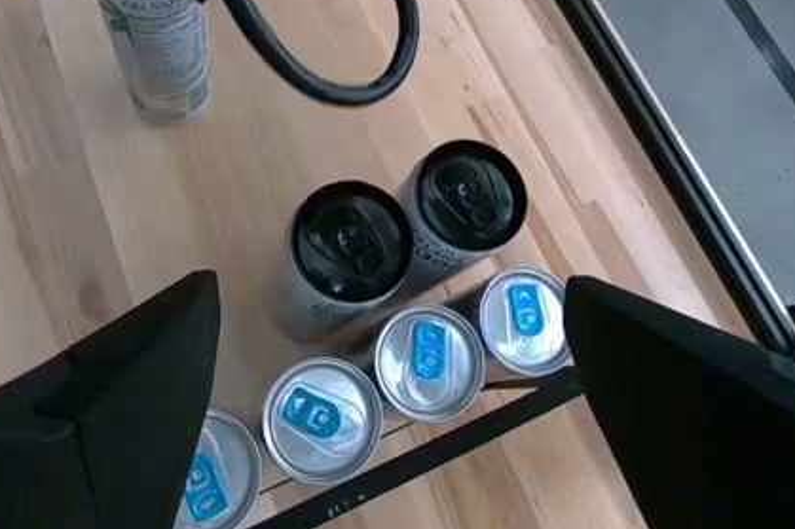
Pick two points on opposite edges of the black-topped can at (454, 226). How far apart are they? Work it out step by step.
True size: about 5.0 cm
Opposite edges: (419, 164), (473, 260)
Size in pixels = sqrt((473 - 419)^2 + (260 - 164)^2) = 110 px
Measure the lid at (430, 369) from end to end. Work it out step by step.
True size: about 5.1 cm
Opposite edges: (430, 306), (430, 421)
Size in pixels = 421 - 306 = 115 px
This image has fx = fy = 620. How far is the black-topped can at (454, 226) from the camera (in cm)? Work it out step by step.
Depth = focal length * true size / size in pixels = 620 * 5.0 / 110 = 28.2 cm
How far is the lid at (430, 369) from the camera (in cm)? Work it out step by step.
Depth = focal length * true size / size in pixels = 620 * 5.1 / 115 = 27.5 cm
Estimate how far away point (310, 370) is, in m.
0.269
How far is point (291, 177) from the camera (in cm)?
43.7
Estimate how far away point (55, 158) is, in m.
0.456
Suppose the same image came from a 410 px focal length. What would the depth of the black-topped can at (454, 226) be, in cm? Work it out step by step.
Depth = focal length * true size / size in pixels = 410 * 5.0 / 110 = 18.6 cm
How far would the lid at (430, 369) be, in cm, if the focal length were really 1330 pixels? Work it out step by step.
Depth = focal length * true size / size in pixels = 1330 * 5.1 / 115 = 59.0 cm
